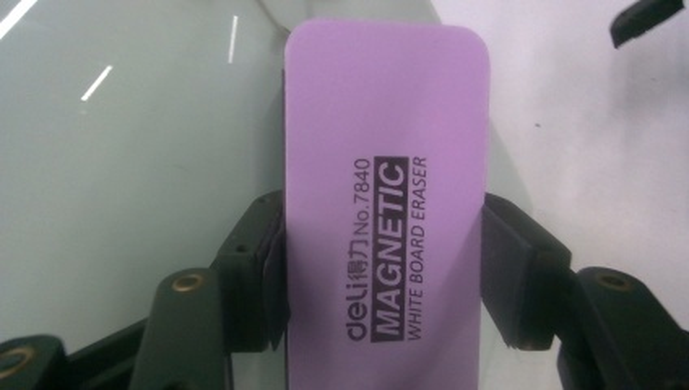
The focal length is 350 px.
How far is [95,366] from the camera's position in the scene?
62mm

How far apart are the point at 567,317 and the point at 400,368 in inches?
1.57

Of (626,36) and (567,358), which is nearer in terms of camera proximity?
(567,358)

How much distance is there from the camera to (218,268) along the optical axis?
70 millimetres

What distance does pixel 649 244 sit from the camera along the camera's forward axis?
0.737 ft

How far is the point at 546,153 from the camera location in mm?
275

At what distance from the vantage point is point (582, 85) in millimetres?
293

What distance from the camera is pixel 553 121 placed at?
0.938ft

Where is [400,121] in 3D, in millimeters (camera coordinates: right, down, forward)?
(13, -18, 85)

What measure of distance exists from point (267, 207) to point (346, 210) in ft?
0.069

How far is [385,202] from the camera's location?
86 millimetres

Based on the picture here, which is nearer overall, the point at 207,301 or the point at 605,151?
the point at 207,301

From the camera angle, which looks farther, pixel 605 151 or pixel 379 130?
pixel 605 151

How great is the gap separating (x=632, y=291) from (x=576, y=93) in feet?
0.943

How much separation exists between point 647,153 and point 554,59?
0.115m

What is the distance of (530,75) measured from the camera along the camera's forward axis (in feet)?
1.028

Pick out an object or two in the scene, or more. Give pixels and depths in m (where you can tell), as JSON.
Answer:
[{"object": "board", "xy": [122, 163]}, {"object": "eraser", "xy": [387, 202], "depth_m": 0.086}]

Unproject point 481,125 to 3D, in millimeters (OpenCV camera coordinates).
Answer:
(34, -17, 87)
